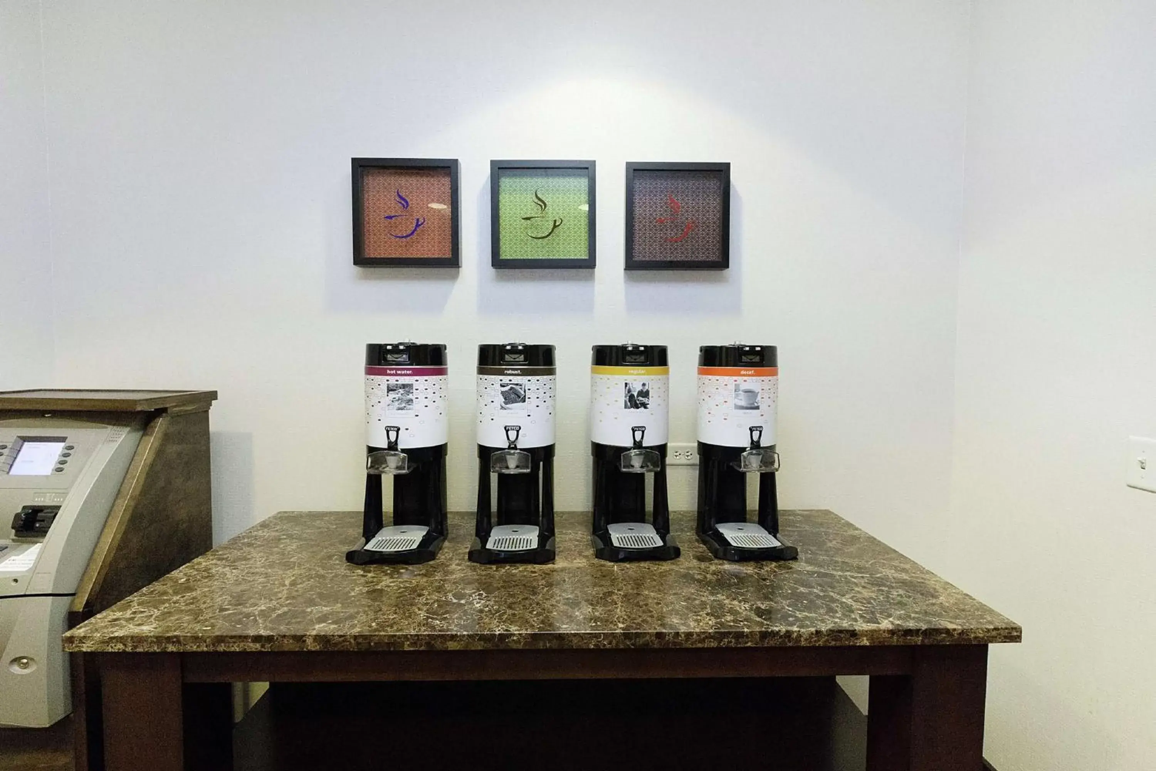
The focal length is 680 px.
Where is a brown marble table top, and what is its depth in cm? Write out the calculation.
Location: (536, 600)
Opposite edges: (65, 635), (1008, 621)
Span in pixels = sqrt((1008 - 65)**2 + (635 - 621)**2) = 943 px
Real span ~ 192.4 cm
Distance = focal length * real span / span in pixels = 680 * 192.4 / 943 = 138.7 cm
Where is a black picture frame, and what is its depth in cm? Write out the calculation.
Location: (497, 215)
Opposite edges: (517, 161), (563, 267)
Span in pixels = sqrt((563 - 517)**2 + (267 - 161)**2) = 116 px
Real span ~ 34.0 cm
Distance = focal length * real span / span in pixels = 680 * 34.0 / 116 = 199.3 cm
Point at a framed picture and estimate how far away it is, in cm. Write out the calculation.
Location: (406, 213)
Opposite edges: (375, 159), (438, 267)
Span in pixels = sqrt((438 - 375)**2 + (267 - 159)**2) = 125 px
Real span ~ 37.0 cm
Distance = focal length * real span / span in pixels = 680 * 37.0 / 125 = 201.3 cm
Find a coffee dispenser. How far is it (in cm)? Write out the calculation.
Location: (406, 453)
Opposite edges: (399, 562), (410, 342)
Span in pixels = sqrt((410 - 399)**2 + (562 - 342)**2) = 220 px
Real span ~ 53.6 cm
Distance = focal length * real span / span in pixels = 680 * 53.6 / 220 = 165.7 cm
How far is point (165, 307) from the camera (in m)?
2.037
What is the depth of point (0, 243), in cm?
188.4
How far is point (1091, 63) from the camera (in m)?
1.636
